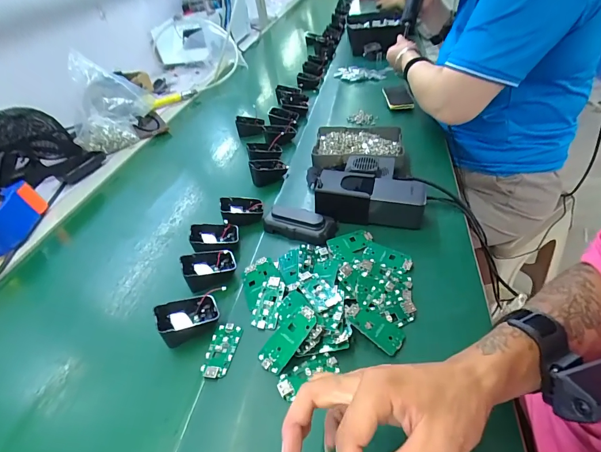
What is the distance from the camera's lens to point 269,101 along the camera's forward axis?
1073mm

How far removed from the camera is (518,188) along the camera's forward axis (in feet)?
2.290

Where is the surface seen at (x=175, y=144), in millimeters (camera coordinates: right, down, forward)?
(-439, -285, 1214)

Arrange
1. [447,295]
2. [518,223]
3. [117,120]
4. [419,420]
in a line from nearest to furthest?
[419,420] < [447,295] < [518,223] < [117,120]

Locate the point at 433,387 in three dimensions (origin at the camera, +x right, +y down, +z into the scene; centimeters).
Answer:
(8.9, 10.8, 23.1)

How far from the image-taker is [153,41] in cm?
132.9

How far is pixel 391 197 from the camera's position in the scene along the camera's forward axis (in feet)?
1.583

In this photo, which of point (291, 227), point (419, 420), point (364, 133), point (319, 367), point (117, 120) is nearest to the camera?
point (419, 420)

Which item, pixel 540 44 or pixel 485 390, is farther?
pixel 540 44

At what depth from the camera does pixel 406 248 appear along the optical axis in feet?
1.538

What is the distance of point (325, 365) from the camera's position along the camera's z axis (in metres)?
0.357

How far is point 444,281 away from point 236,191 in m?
1.111

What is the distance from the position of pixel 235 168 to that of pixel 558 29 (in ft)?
3.343

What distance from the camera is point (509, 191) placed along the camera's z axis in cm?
70.1

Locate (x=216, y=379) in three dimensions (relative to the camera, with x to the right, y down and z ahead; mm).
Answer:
(-87, 159, 357)

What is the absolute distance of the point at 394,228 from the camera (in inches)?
19.85

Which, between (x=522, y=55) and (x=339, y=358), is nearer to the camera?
(x=339, y=358)

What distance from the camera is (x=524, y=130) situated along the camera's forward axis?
66.8 cm

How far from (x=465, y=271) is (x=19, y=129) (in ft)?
3.158

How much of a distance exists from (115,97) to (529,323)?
923 millimetres

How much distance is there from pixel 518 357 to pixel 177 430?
1.026 feet

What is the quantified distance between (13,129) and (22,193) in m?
0.274
